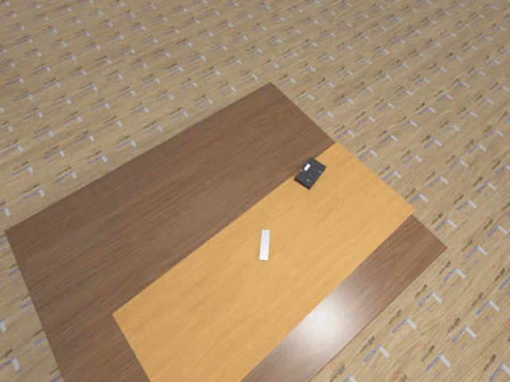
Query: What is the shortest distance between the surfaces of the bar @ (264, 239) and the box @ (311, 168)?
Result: 14.2 cm
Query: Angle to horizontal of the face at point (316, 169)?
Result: 1 degree
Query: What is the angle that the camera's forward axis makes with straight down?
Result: 26 degrees
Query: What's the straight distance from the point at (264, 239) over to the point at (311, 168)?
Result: 21.4 cm
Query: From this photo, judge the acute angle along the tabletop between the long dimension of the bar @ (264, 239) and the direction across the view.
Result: 85 degrees
